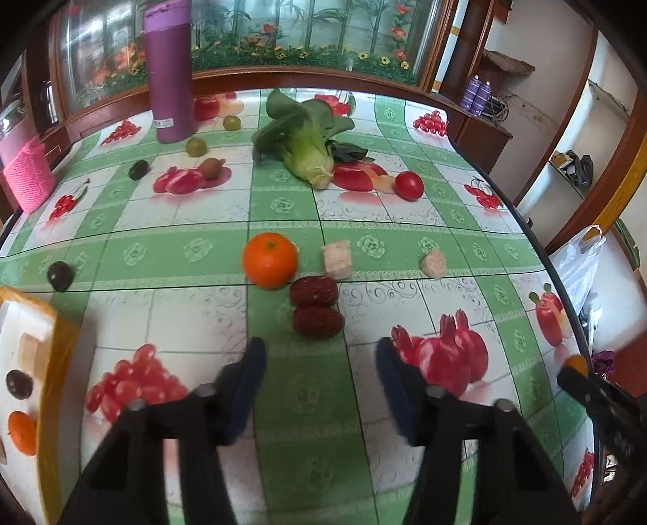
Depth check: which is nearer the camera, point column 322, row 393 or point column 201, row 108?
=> point column 322, row 393
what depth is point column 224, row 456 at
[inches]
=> ~3.9 inches
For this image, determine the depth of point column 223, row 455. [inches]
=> ~3.9 inches
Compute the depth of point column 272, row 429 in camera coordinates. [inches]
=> ~4.4 inches
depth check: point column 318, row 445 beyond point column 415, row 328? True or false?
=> false
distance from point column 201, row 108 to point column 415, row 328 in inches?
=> ~16.7 inches
